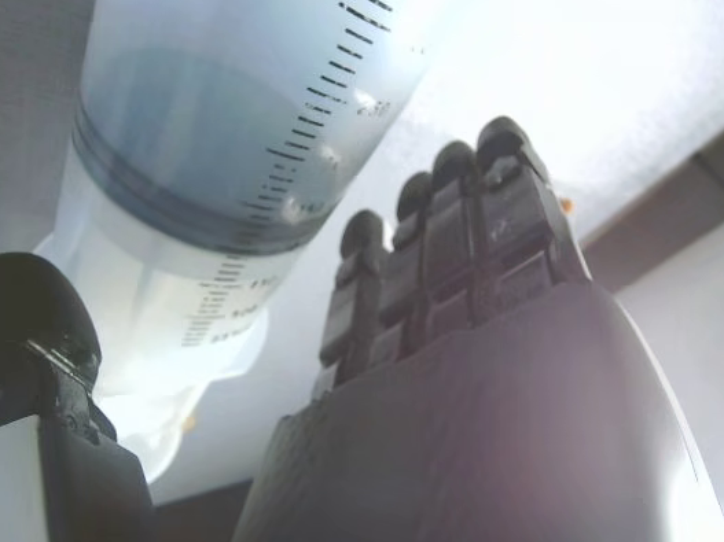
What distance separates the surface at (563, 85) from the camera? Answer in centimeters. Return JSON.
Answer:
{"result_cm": 22.1}
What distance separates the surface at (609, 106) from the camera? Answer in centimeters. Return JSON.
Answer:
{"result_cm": 24.9}
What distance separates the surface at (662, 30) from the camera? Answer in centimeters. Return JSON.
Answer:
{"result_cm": 21.6}
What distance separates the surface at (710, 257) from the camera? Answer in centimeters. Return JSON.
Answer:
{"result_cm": 43.7}
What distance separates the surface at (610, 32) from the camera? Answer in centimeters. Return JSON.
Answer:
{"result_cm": 20.3}
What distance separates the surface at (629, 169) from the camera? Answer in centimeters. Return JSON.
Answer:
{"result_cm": 32.2}
